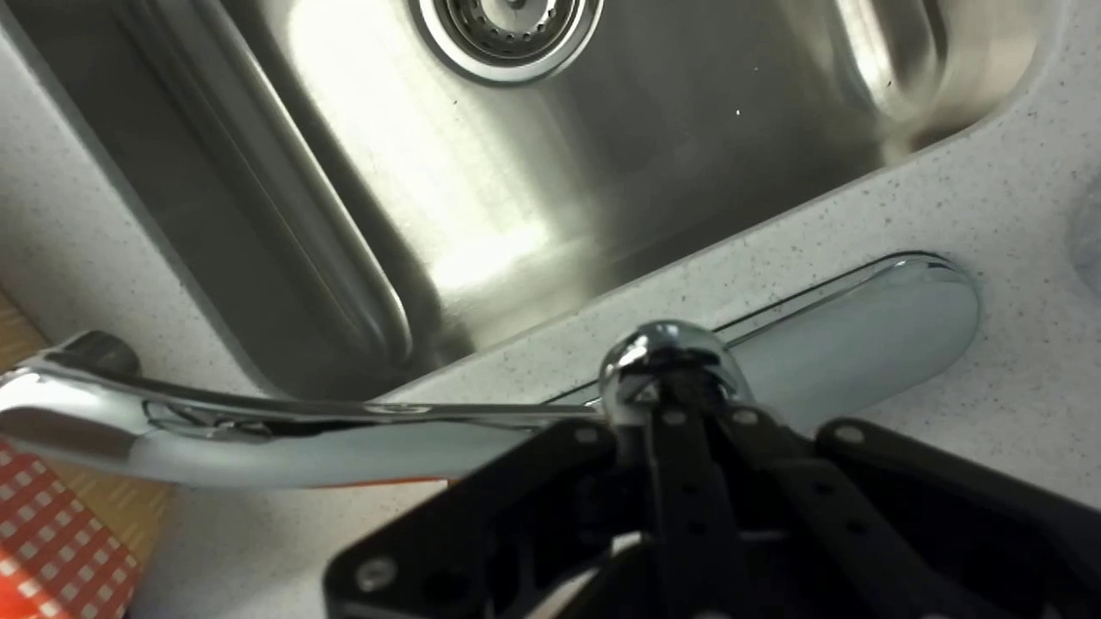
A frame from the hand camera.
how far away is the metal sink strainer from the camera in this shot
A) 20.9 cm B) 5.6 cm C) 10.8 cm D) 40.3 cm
D)
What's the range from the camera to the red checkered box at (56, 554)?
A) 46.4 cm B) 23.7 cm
B)
